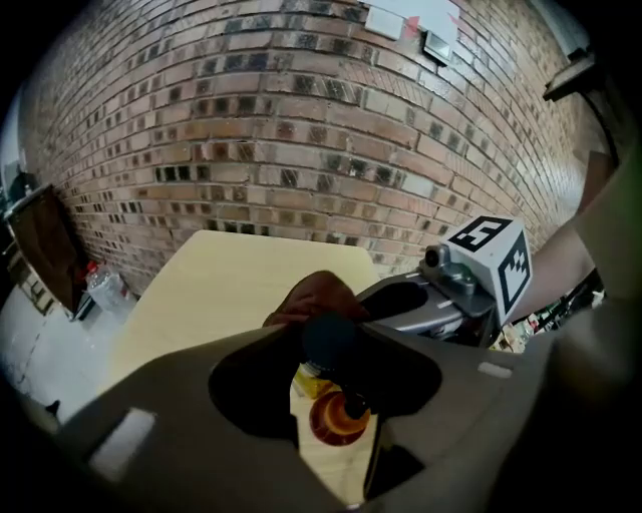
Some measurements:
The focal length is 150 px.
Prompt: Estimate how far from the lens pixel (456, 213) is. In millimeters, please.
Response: 476

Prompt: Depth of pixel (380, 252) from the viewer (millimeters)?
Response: 572

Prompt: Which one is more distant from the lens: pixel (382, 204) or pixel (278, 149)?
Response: pixel (382, 204)

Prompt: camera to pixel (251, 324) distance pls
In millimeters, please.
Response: 257

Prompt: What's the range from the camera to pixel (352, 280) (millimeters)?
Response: 406

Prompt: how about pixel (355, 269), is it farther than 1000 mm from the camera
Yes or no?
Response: No

